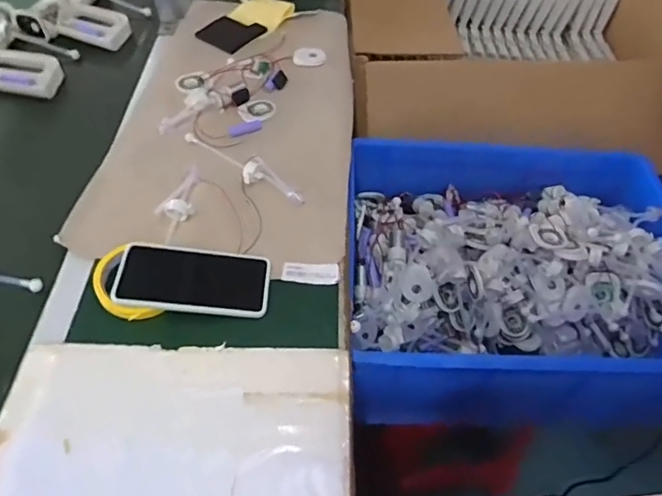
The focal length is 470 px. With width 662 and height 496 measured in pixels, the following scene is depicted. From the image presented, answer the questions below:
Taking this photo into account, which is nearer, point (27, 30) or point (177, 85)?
point (177, 85)

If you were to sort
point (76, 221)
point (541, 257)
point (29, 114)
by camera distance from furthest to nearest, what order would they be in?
point (29, 114)
point (541, 257)
point (76, 221)

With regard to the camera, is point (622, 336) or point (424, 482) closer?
point (622, 336)

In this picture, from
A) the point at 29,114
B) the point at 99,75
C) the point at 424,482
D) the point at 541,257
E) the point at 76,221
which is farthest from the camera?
the point at 424,482

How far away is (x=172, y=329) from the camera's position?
53.4cm

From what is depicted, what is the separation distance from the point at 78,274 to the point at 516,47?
1.151m

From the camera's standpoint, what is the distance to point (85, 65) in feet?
2.844

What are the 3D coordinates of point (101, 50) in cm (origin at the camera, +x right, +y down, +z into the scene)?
(-42.2, -36.4, 89.4)

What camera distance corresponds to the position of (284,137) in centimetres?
73.3

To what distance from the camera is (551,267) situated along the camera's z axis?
684mm

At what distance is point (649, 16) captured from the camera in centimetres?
103.8

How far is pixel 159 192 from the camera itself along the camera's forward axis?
0.662 meters

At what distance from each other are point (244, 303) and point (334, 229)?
15.4 cm

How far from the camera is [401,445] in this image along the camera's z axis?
1101 mm

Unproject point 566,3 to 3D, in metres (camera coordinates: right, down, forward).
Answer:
(0.602, -0.623, 1.185)

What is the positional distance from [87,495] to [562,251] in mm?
639

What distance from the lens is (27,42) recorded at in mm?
867

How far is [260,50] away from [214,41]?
0.100m

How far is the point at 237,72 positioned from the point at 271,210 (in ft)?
1.027

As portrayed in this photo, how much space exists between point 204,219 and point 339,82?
35.9cm

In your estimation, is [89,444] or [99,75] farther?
[99,75]

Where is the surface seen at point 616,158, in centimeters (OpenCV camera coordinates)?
(46.6, -14.6, 75.5)

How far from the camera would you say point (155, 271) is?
1.827 ft
